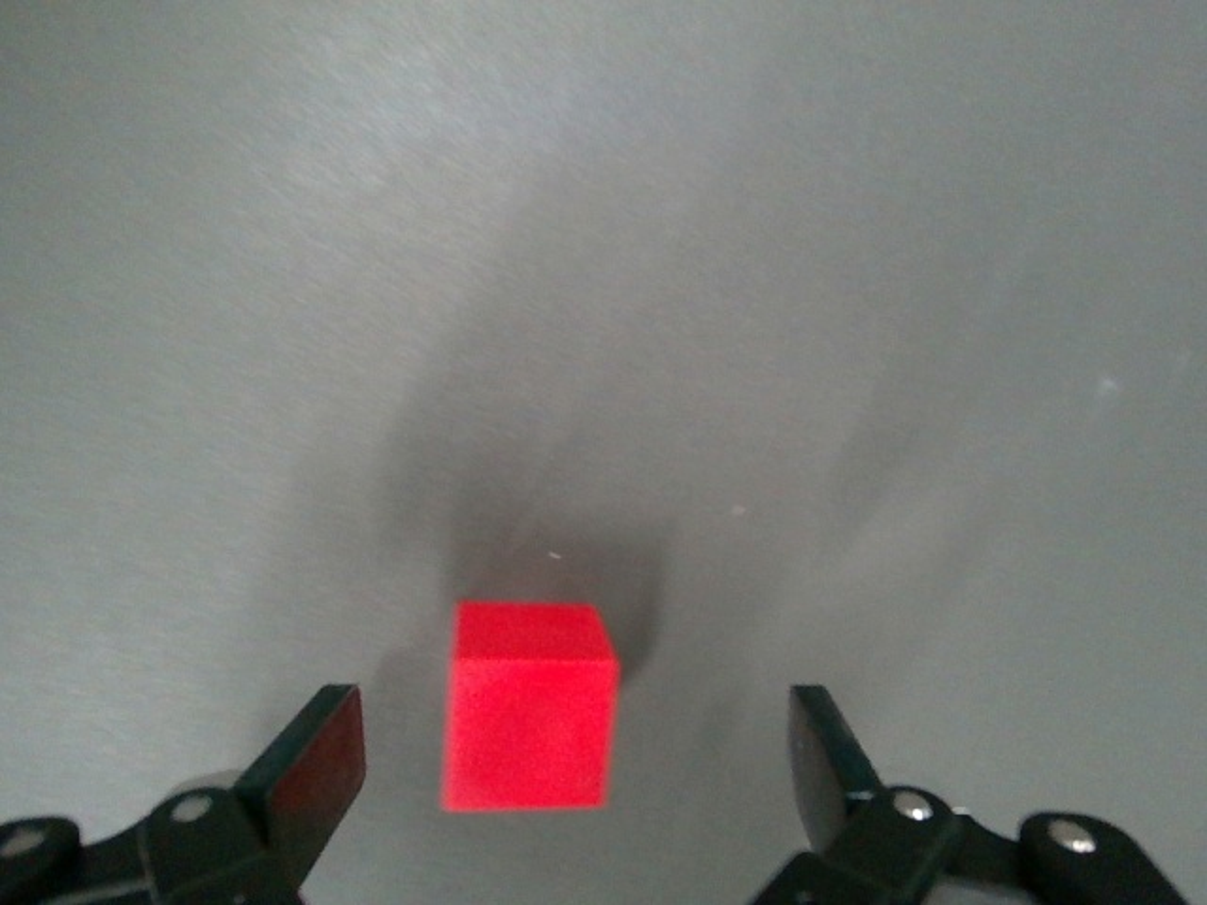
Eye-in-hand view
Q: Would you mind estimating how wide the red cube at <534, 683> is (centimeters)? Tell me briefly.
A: Width-wise, the red cube at <534, 683> comes in at 3.3 centimeters.
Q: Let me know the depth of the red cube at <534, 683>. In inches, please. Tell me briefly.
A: The red cube at <534, 683> appears at a camera distance of 5.7 inches.
